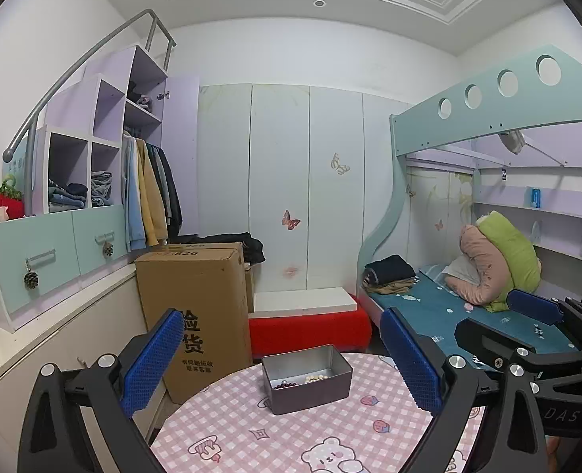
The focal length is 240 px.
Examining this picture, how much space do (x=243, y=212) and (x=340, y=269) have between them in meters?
0.805

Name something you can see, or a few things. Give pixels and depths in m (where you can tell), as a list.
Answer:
- bunk bed [481, 305]: 1.149 m
- tall cardboard box [199, 313]: 0.949 m
- grey metal box [307, 377]
- pink checked cloth [283, 440]: 0.283 m

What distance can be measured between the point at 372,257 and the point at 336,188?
57.6 cm

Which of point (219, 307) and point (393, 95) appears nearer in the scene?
point (219, 307)

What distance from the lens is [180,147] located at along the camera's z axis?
1.442 metres

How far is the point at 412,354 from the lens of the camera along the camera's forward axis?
7.9cm

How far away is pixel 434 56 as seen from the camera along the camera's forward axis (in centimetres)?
157.9

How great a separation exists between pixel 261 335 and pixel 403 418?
46.18 inches

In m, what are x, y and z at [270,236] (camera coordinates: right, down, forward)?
(-0.140, -0.003, 1.688)

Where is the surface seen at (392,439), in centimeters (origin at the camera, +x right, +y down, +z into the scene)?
(16.2, 31.6, 26.1)

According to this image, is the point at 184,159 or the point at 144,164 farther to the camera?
the point at 184,159

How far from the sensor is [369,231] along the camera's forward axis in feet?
5.745

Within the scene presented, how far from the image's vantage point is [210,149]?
1544 millimetres

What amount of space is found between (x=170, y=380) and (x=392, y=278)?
1.468 m

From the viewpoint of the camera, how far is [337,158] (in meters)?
1.646

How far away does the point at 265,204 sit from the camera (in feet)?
5.411

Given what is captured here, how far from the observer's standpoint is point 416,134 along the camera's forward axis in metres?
1.333

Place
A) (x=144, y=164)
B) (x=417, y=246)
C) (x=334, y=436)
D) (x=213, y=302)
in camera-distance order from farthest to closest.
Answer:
(x=417, y=246)
(x=144, y=164)
(x=213, y=302)
(x=334, y=436)
